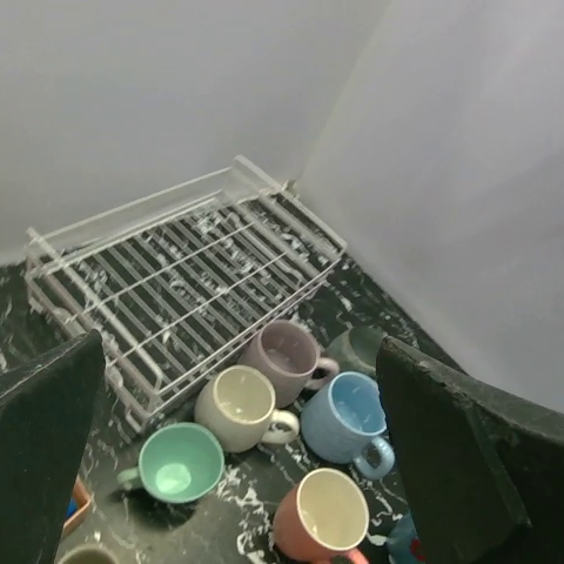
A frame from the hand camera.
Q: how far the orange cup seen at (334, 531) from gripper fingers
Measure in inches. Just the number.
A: 17.3
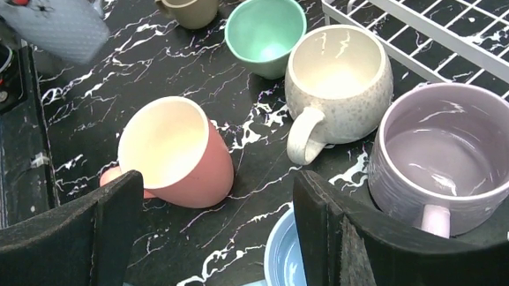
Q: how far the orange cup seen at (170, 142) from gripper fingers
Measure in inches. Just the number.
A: 7.1
